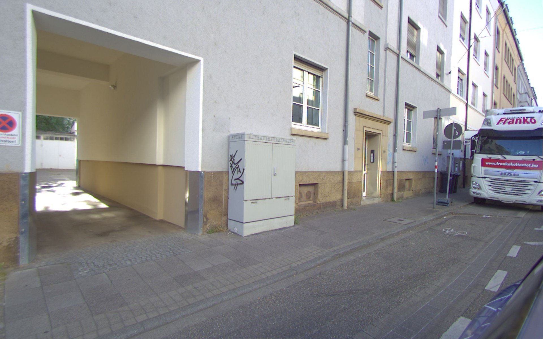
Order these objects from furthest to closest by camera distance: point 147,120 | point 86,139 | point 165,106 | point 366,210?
point 86,139 > point 366,210 > point 147,120 > point 165,106

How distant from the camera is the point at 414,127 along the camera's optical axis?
40.9ft

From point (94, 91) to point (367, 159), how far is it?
10.3 metres

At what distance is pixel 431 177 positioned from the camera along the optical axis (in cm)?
1378

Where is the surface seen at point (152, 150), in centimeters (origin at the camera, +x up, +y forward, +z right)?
(35, 637, -261)

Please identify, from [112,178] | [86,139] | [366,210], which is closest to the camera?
[366,210]

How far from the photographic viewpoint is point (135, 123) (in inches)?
284

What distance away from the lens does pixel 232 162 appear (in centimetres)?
538

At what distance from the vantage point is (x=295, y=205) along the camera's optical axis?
19.8 ft

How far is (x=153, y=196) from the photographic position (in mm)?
6509

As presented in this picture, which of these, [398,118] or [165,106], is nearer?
[165,106]

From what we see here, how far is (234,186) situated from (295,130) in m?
2.23

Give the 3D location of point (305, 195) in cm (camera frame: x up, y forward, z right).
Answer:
(-74, 737, 98)

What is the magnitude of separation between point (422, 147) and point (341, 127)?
22.2ft

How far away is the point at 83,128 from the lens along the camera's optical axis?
466 inches

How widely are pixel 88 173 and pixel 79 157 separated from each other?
67.7 inches

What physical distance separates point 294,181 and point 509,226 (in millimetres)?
5677

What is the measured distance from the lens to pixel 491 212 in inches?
348

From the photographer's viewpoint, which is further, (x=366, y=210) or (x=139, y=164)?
(x=366, y=210)

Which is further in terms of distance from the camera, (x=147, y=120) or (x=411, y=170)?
(x=411, y=170)

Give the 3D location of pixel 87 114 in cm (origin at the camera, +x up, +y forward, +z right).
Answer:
(202, 1129, -726)

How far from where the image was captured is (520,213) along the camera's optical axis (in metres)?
9.02

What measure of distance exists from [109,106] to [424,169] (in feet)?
43.1
